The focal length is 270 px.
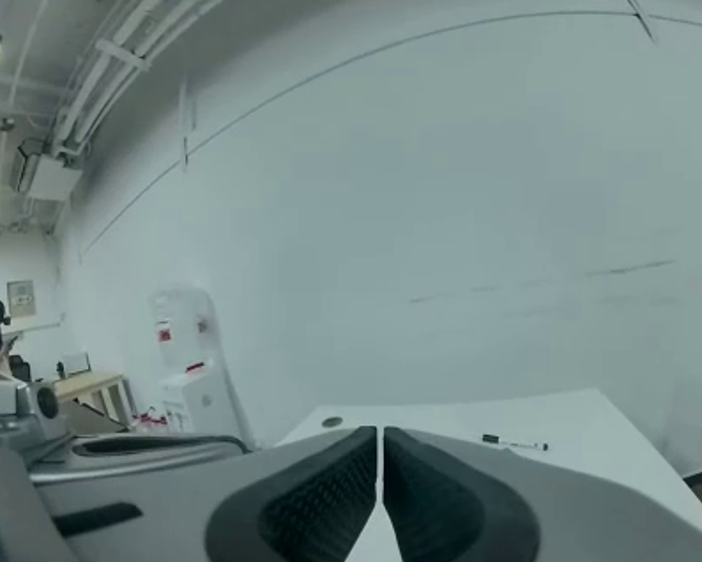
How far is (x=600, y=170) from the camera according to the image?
0.662 m

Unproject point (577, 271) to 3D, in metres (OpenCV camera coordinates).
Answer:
(0.758, -0.041, 0.719)

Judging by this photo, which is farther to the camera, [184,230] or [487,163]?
[184,230]

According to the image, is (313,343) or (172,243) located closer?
(313,343)

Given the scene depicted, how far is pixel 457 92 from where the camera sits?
85.6cm

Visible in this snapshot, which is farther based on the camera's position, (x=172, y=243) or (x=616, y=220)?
(x=172, y=243)

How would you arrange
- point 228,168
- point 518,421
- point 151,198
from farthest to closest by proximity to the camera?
point 151,198 > point 228,168 > point 518,421

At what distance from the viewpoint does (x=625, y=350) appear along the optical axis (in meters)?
0.629

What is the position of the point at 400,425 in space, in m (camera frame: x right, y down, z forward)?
(0.131, 0.397, 0.667)

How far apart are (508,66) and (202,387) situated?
2.033m

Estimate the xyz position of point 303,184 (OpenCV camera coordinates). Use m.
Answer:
(-0.215, -0.426, 1.152)

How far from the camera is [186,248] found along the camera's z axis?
5.032 ft

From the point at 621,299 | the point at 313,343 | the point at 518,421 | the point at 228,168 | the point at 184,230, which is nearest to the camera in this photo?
the point at 518,421

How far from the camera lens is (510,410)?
1.922ft

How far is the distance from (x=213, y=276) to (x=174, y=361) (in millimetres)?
508

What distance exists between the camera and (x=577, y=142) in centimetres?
68.9

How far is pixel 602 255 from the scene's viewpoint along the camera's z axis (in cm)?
67.8

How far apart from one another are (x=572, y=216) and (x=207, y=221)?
5.622 feet

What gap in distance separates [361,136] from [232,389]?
146.6 centimetres

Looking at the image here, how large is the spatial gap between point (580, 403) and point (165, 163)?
2.468 m

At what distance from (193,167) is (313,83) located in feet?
2.927

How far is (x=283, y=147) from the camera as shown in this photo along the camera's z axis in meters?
1.188

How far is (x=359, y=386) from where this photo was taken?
3.524ft
